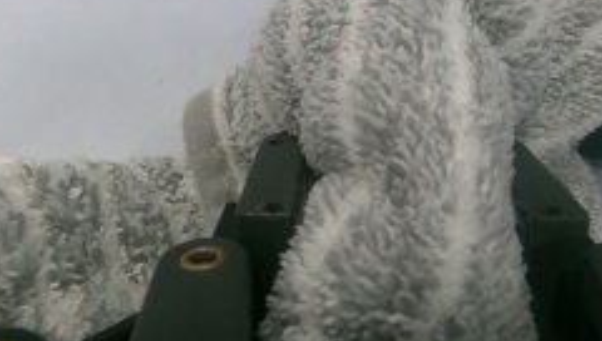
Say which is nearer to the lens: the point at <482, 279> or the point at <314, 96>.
The point at <482, 279>
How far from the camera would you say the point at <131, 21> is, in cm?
Approx. 16.3 centimetres
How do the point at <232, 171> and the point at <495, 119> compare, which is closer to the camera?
The point at <495, 119>
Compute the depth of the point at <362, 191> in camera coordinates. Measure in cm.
Approx. 7.8 centimetres
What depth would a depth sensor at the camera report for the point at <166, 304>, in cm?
Approx. 6.6 centimetres
